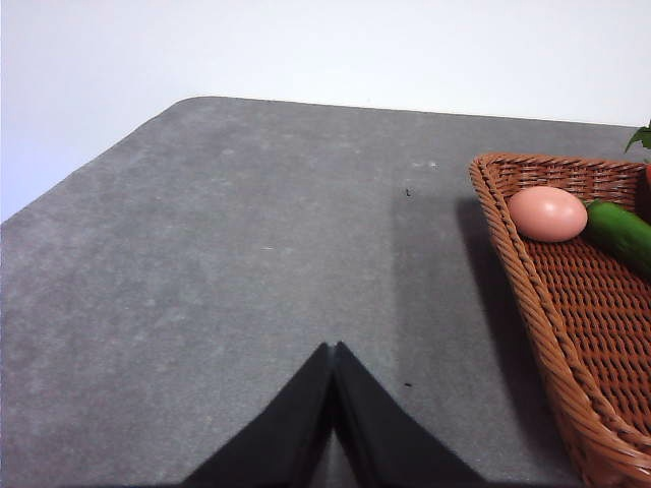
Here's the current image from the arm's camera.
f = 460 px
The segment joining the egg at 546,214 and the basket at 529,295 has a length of 14.4cm.
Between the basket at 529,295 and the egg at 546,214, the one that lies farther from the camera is the egg.
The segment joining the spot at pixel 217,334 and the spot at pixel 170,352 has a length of 2.9cm.
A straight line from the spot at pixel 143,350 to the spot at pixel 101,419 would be 4.9cm long.
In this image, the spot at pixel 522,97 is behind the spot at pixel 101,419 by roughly 44.1cm.
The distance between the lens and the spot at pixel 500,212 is 31.1cm.
